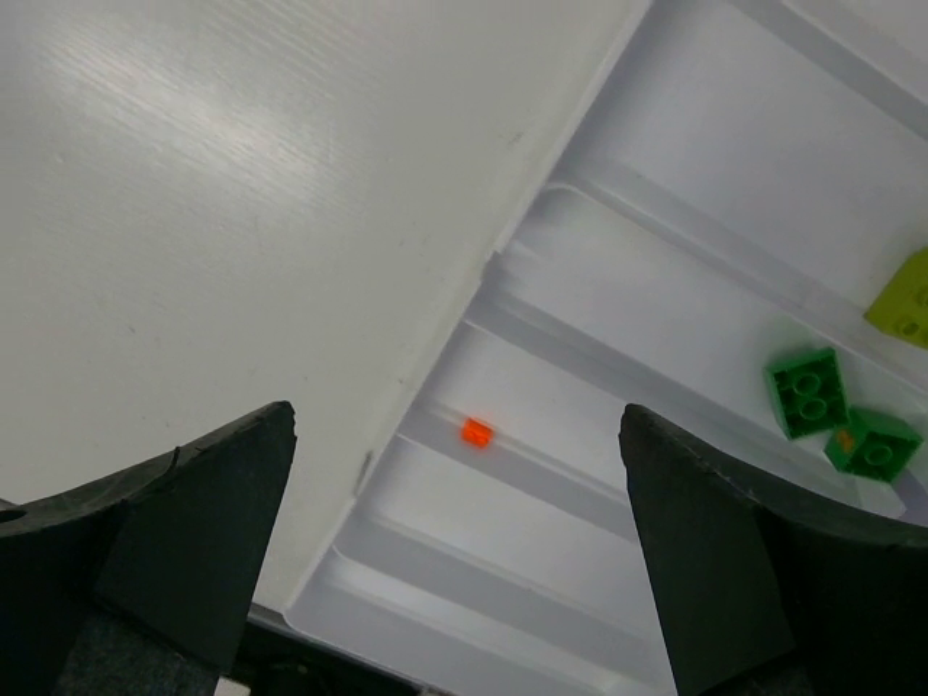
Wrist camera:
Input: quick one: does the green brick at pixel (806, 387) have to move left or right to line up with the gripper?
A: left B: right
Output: A
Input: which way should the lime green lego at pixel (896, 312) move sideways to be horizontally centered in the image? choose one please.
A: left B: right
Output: A
